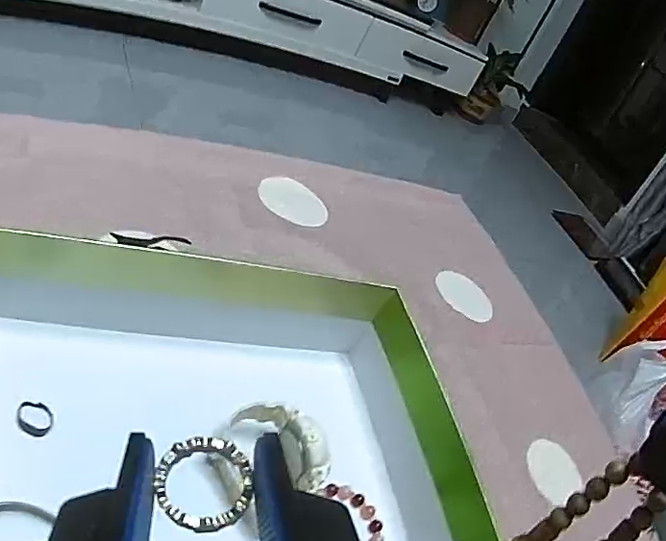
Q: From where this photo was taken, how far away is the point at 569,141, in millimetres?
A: 2777 millimetres
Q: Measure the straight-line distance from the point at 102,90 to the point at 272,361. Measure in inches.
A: 50.2 inches
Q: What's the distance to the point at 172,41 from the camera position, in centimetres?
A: 181.1 centimetres
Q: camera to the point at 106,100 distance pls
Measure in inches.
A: 54.8 inches
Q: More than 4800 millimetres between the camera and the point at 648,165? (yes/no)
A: no
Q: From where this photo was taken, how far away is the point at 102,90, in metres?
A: 1.414 metres
